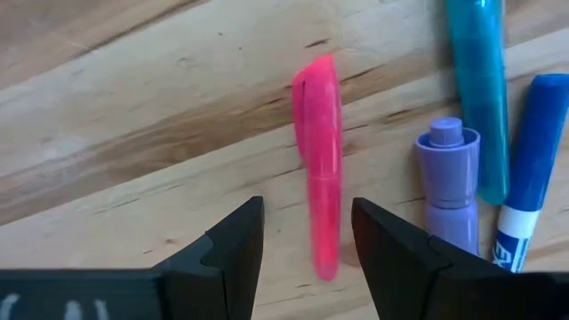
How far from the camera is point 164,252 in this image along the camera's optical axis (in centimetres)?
12.2

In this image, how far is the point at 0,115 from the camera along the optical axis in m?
0.097

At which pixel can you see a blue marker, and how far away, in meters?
(532, 160), 0.096 meters

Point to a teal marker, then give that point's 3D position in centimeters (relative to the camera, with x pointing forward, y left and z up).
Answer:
(481, 89), at (8.8, -6.0, 2.3)

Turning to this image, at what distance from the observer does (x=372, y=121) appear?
9.9 cm

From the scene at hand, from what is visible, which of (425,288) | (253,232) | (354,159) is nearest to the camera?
(425,288)

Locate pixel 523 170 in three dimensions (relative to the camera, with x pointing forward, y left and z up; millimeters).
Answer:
(99, -82, -2)

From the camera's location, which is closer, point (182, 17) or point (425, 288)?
point (425, 288)

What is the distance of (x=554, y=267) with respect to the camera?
12.7 centimetres

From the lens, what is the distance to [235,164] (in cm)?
10.5

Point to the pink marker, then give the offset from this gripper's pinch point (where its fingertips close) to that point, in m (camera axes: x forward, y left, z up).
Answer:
[321,160], offset (-0.014, -0.001, 0.020)

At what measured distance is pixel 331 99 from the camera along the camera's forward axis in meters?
0.089

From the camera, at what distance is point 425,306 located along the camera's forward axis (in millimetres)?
62

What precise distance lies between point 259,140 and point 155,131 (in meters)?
0.036

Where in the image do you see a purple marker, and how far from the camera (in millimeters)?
(445, 192), 97 millimeters

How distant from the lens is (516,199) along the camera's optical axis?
0.103 metres

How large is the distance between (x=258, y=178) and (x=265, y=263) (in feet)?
0.136

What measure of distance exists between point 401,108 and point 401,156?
18 millimetres

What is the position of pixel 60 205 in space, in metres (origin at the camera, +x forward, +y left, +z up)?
(0.112, 0.089, -0.017)

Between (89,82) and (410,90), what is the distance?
10.5 cm

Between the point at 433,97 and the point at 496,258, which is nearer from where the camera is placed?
the point at 433,97
